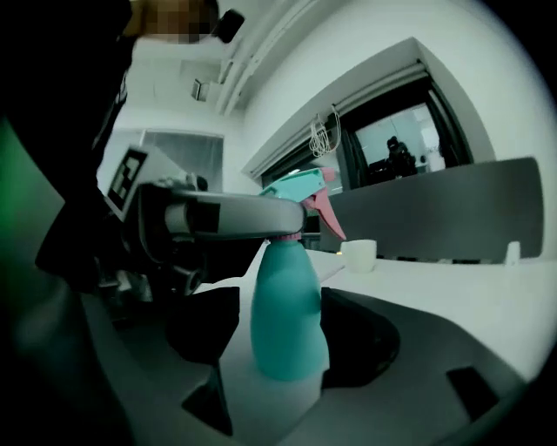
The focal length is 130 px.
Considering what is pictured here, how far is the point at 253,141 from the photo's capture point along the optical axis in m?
1.450

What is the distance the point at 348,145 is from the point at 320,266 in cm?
90.7

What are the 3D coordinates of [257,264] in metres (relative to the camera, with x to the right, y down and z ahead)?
(-0.085, 0.161, 0.514)

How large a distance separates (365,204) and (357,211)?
41 mm

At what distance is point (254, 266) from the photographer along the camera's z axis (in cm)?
48.6

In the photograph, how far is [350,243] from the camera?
353 mm

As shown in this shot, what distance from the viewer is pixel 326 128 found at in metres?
0.884

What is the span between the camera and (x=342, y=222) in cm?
48.5

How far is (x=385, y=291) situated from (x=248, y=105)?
2.583 meters

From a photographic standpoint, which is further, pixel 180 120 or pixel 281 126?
pixel 180 120

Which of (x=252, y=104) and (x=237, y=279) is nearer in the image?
(x=237, y=279)

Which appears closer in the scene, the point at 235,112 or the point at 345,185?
the point at 345,185

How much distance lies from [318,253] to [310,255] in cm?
4.6

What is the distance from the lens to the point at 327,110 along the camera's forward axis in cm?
78.5

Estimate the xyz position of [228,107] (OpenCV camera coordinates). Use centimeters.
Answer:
(-74.9, -175.8, 152.9)

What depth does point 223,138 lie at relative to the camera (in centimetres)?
169.2

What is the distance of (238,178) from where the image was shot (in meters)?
1.827
